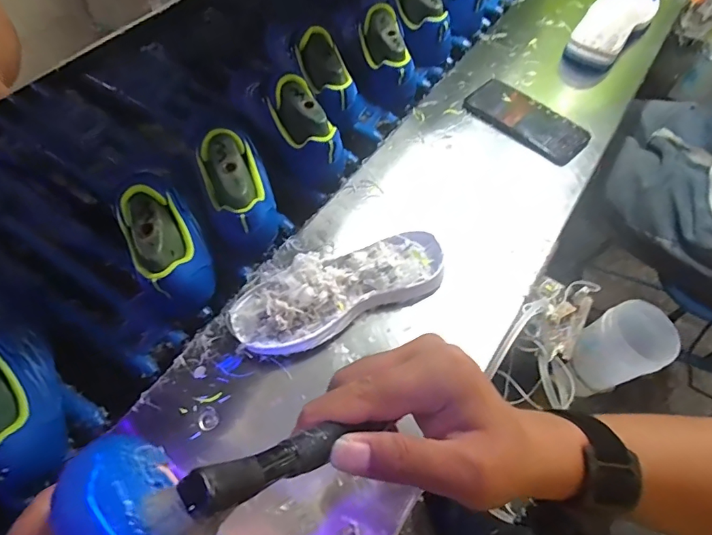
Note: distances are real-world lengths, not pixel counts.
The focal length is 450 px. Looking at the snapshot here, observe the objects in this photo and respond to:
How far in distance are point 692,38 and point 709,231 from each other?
0.43m

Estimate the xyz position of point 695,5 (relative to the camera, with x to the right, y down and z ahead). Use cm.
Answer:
(60.4, -46.5, 80.2)

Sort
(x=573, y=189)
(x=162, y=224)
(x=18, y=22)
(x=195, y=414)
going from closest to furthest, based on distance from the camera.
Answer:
(x=195, y=414) < (x=162, y=224) < (x=573, y=189) < (x=18, y=22)

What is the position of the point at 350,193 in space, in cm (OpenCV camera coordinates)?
(-0.7, -8.7, 53.1)

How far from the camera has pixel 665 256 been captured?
0.69 metres

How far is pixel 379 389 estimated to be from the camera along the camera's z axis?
22.1 cm

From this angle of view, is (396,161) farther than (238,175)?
Yes

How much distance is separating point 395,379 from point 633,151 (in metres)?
0.70

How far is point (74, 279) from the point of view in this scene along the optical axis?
0.51m

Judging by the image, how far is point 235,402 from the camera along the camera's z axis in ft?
1.32

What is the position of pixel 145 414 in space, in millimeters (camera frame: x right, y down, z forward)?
(-183, 128, 393)

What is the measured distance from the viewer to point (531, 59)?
0.70m

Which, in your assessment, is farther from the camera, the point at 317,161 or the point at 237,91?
the point at 237,91

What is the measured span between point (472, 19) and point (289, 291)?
60.8cm

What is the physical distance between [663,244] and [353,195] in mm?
500

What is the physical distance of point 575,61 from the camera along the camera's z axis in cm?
67.9

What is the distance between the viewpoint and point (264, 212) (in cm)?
48.6

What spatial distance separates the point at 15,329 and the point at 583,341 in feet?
1.88

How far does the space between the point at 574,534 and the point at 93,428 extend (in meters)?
0.40

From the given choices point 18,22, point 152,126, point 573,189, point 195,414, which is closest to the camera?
point 195,414

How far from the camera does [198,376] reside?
1.348ft

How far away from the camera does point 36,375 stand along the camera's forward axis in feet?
1.31

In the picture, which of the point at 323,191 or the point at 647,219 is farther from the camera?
the point at 647,219
